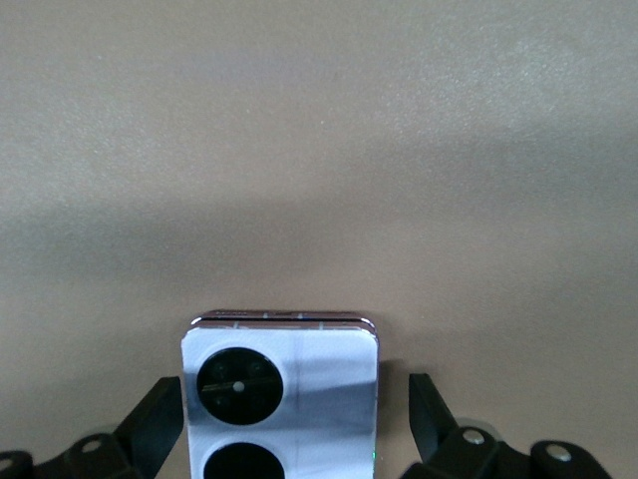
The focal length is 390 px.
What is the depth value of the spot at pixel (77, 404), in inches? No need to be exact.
7 in
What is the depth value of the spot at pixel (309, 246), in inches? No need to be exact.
6 in
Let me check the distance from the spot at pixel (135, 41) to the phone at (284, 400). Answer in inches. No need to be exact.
6 in
